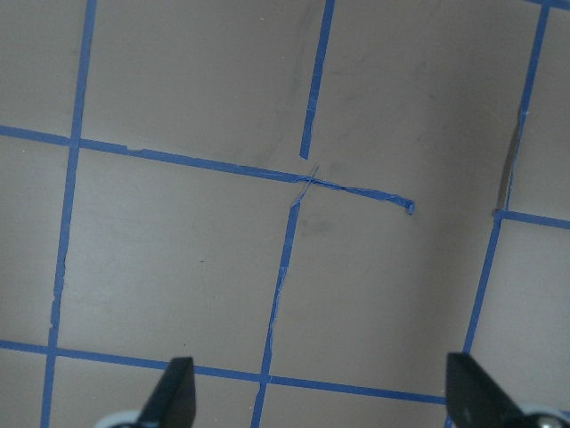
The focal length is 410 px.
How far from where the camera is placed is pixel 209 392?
0.49 meters

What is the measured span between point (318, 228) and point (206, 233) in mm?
126

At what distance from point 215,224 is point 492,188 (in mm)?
319

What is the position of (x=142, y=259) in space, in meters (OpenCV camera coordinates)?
(-0.160, 0.049, 0.461)

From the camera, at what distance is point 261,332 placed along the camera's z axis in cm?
48.2

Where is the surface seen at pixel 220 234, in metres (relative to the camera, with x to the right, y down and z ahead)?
(-0.074, 0.021, 0.463)

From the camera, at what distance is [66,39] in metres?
0.42

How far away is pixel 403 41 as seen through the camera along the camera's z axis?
446 mm

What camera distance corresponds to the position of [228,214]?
0.46 meters

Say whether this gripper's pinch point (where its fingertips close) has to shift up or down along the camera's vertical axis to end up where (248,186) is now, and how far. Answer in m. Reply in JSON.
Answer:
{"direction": "up", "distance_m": 0.089}

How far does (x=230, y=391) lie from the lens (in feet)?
1.61

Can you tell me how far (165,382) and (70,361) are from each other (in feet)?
1.38

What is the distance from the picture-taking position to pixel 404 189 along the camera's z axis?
46.9 cm

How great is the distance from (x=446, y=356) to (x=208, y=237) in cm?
31.9

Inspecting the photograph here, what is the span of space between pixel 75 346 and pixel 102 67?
310 mm

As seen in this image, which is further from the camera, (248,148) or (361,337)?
(361,337)

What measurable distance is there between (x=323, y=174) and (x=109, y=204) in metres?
0.24

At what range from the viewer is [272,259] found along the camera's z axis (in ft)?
1.54

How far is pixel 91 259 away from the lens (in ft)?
1.50

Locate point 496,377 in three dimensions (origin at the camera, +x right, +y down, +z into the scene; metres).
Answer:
(0.260, 0.200, 0.509)

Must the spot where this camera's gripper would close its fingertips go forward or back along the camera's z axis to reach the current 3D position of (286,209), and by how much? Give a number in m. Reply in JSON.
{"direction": "forward", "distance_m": 0.303}

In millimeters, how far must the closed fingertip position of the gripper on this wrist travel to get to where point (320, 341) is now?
341

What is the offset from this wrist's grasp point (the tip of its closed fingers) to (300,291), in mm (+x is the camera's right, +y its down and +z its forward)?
(4, 30, 318)

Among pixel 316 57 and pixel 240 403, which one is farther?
pixel 240 403
